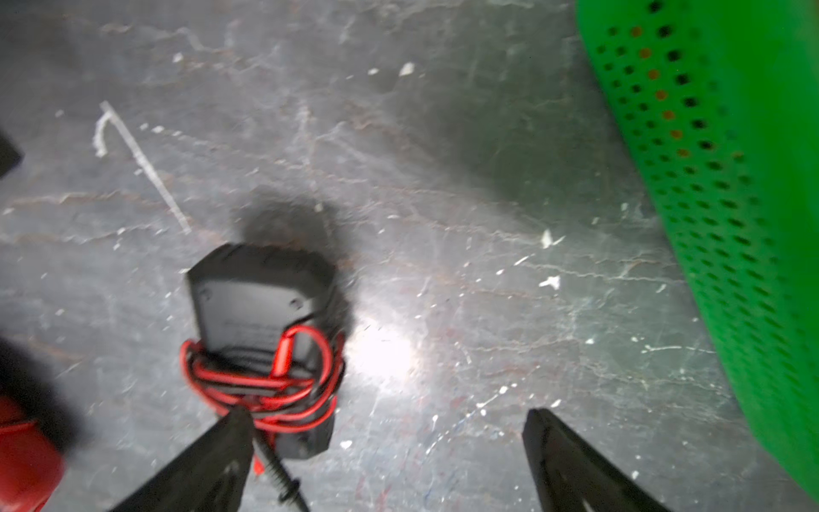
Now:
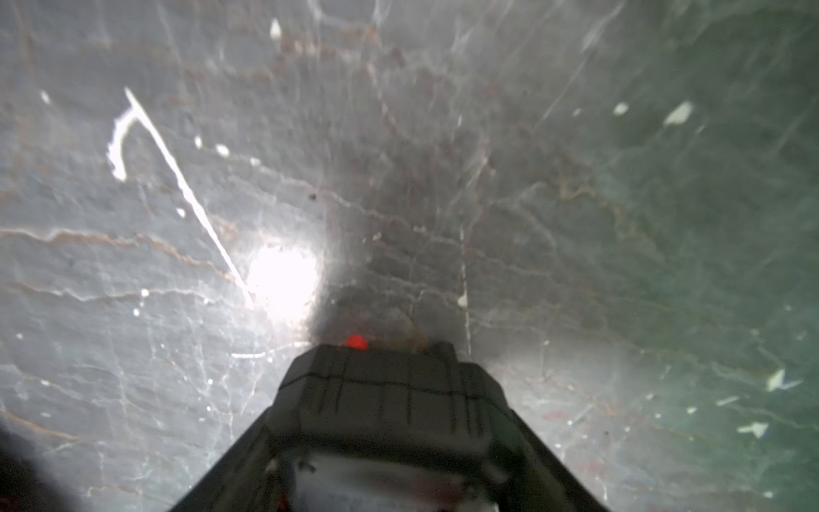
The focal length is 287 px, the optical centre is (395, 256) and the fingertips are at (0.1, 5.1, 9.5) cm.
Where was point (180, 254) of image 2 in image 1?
[140, 200]
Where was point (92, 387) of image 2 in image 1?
[91, 311]
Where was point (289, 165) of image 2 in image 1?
[197, 132]
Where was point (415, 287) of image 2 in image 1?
[287, 202]
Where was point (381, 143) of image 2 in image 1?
[246, 111]
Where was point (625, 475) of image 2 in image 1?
[476, 337]
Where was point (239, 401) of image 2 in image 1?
[189, 308]
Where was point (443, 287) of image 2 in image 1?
[304, 199]
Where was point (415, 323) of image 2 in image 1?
[293, 229]
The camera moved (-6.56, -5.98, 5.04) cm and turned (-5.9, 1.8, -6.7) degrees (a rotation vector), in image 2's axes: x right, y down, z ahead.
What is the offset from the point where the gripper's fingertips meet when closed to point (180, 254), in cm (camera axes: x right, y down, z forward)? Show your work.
Same point in image 1: (140, 200)
Lens distortion: small
Without the rotation = (140, 200) rotated by (5.9, -1.8, 6.7) degrees = (125, 134)
Disparity in y = 134 - 254 = -120 px
Pixels from centre = 134 - 256 = -122 px
Depth = (focal length · move down - pixels from centre · move ahead) / disparity = (287 · (-5.98) - (-122) · 5.04) / (-120) = (-1716.26 - (-614.88)) / (-120) = -1101.38 / (-120) = 9.2 cm
Right of the camera = (x - centre x) · depth / focal length = (180 - 395) · 9.2 / 287 = -6.9 cm
Down from the camera = (y - centre y) · depth / focal length = (254 - 256) · 9.2 / 287 = -0.1 cm
Offset = (right, down, depth) - fingertips = (-6.9, -0.1, 9.2) - (0.1, 5.1, 9.5) = (-7.0, -5.2, -0.3) cm
Would the fingertips close on that exact spot? no
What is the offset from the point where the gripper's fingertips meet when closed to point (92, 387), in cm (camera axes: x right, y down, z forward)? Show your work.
Same point in image 1: (91, 311)
Lens distortion: small
Without the rotation = (91, 311) rotated by (5.9, -1.8, 6.7) degrees = (71, 245)
Disparity in y = 245 - 387 = -142 px
Pixels from centre = 245 - 256 = -11 px
Depth = (focal length · move down - pixels from centre · move ahead) / disparity = (287 · (-5.98) - (-11) · 5.04) / (-142) = (-1716.26 - (-55.44)) / (-142) = -1660.82 / (-142) = 11.7 cm
Right of the camera ≈ -12.3 cm
Down from the camera ≈ 5.0 cm
Offset = (right, down, depth) - fingertips = (-12.3, 5.0, 11.7) - (0.1, 5.1, 9.5) = (-12.4, -0.1, 2.2) cm
Would the fingertips close on that exact spot? no
